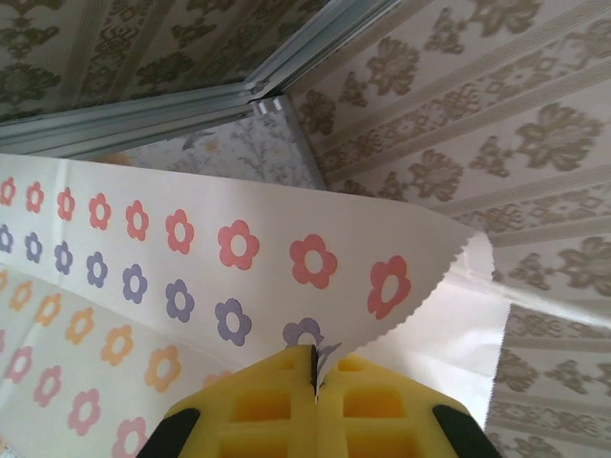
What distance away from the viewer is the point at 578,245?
1.270 feet

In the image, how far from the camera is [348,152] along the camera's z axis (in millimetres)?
538

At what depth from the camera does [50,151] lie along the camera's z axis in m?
0.382

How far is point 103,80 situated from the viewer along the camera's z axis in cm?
37.1

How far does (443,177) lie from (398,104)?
4.20 inches

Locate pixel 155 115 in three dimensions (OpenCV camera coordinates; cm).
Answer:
(-19.0, -14.1, 45.7)

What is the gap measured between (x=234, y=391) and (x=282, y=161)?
0.464 m

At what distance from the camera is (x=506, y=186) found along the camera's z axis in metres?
0.413

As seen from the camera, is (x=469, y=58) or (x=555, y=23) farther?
(x=469, y=58)

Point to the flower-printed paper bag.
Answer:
(239, 248)

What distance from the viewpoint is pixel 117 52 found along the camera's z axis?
33.4cm

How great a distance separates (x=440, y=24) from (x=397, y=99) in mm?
93

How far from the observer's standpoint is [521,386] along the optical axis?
19.54 inches

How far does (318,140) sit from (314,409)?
532mm

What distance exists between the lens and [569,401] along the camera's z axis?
0.460m

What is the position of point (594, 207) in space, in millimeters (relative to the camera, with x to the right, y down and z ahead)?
(283, -22, 365)

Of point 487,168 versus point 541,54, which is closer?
point 541,54

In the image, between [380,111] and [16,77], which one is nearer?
[16,77]
